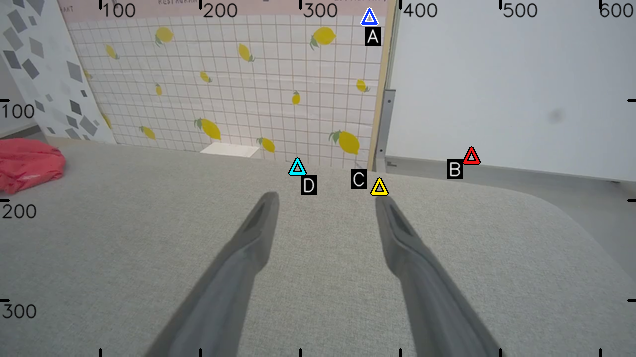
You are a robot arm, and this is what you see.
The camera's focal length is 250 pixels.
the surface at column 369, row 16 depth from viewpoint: 0.716 metres
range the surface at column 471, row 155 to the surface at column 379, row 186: 0.864 metres
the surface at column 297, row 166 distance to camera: 0.455 metres
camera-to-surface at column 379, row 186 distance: 0.402 metres
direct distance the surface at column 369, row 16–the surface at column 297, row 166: 0.556 metres
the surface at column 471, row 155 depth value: 1.051 metres
